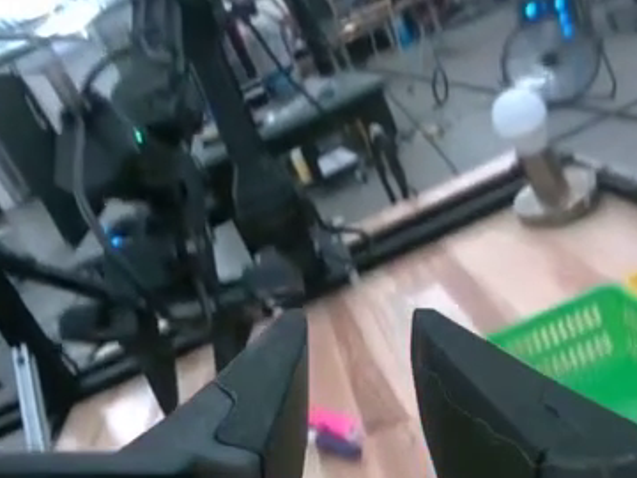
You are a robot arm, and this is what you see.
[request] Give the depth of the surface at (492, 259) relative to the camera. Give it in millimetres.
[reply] 651 millimetres
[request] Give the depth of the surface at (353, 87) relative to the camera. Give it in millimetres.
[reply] 1248 millimetres
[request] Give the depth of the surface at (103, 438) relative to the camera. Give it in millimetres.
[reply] 653 millimetres
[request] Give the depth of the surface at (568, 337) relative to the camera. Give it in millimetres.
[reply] 440 millimetres
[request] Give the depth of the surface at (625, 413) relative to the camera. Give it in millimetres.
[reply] 398 millimetres
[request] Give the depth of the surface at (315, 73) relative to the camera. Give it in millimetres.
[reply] 1569 millimetres
